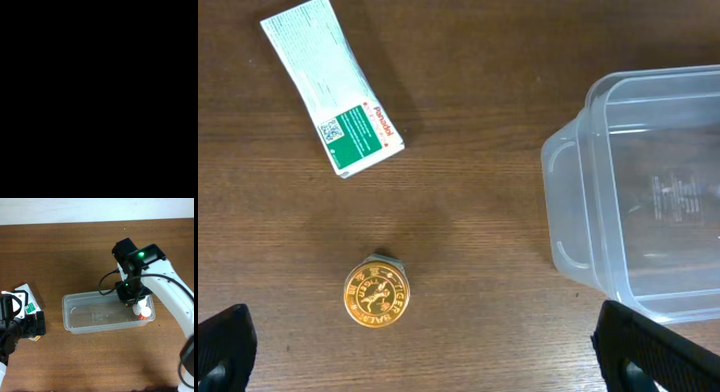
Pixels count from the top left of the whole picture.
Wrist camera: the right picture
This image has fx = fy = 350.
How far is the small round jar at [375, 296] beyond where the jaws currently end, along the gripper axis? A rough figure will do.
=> The small round jar at [375, 296] is 9 centimeters ahead.
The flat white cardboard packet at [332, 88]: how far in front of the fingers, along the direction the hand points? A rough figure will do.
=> 18 centimeters or so.
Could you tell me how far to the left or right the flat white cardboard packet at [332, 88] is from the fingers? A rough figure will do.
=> Approximately 7 centimeters to the left.
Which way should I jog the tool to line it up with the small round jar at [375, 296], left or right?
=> Looks like left.
